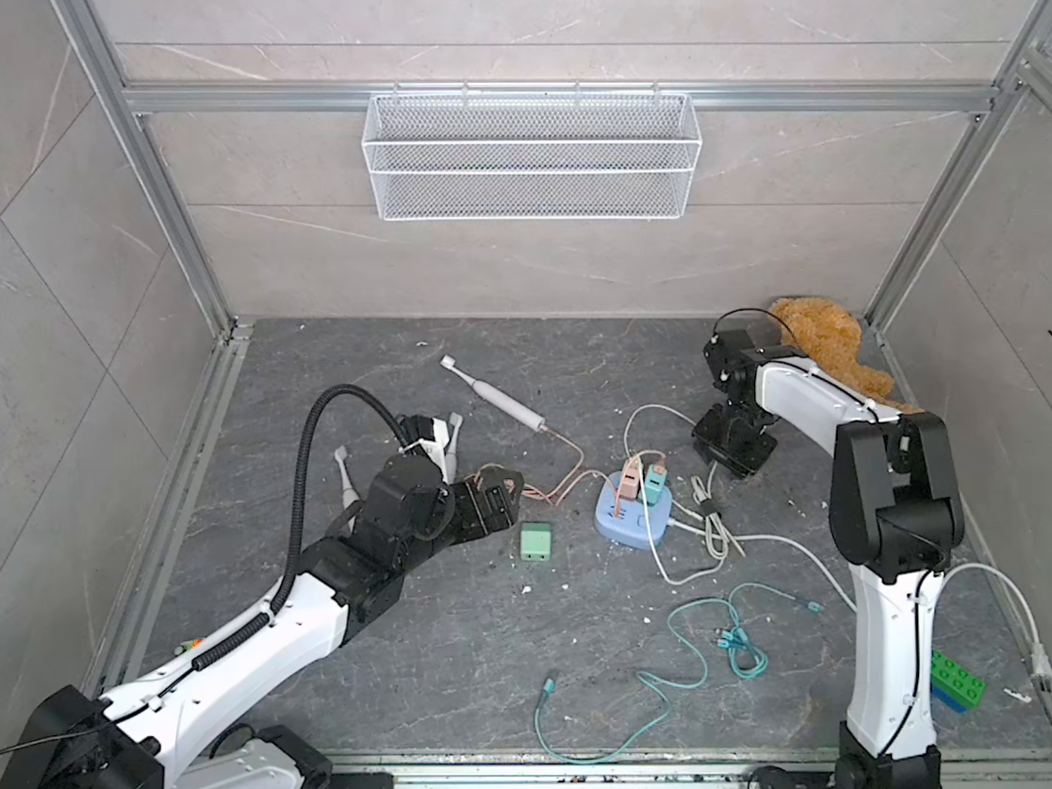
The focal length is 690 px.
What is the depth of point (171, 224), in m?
1.066
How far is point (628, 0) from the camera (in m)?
0.850
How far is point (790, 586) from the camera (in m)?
0.922
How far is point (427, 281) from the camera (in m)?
1.208
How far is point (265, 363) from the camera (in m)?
1.175
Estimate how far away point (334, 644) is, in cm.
57.0
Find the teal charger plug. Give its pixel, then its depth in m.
(656, 477), 0.936 m
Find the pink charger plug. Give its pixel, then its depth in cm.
(630, 478), 93.6 cm
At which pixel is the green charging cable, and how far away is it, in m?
(784, 592), 0.913 m
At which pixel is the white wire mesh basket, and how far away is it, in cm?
(573, 166), 90.0 cm
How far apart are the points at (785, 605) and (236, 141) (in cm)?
100.6
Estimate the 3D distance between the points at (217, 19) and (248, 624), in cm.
75.9
